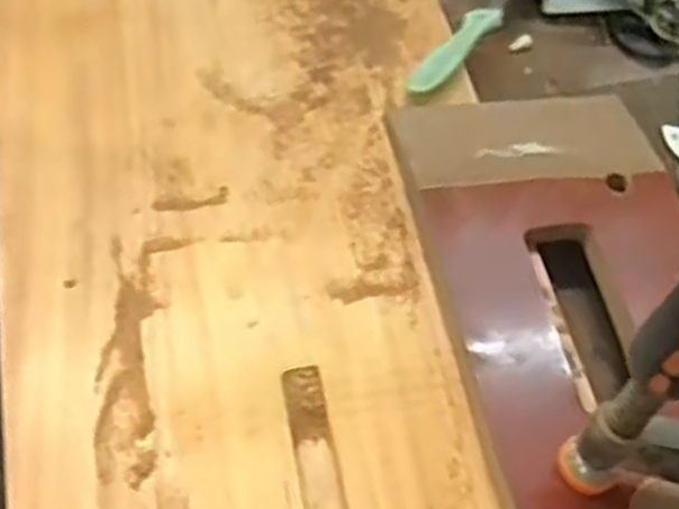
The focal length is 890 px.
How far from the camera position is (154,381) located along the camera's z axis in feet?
1.40

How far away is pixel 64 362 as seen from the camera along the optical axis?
0.42m

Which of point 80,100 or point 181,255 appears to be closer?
point 181,255

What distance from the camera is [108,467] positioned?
1.300 ft

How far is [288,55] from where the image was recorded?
567mm

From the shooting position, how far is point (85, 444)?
0.40m

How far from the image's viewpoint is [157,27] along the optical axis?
1.861ft

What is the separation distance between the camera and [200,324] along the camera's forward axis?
0.45m

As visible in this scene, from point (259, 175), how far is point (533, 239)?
155mm

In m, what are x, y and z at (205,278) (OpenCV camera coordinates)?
(-0.070, 0.013, 0.463)

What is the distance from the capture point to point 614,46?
2.152ft

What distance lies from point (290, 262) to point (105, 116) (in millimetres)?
145

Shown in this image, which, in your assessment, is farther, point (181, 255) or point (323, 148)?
point (323, 148)

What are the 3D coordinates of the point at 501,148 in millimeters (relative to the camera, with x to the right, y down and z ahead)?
(92, -59, 527)

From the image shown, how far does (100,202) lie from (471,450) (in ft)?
0.77

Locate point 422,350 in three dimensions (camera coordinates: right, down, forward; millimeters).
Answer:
(42, 50, 458)

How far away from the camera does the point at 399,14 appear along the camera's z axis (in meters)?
0.61

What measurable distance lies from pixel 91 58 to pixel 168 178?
0.10 meters

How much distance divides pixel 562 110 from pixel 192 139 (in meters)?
0.22

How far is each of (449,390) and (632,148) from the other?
0.642 feet
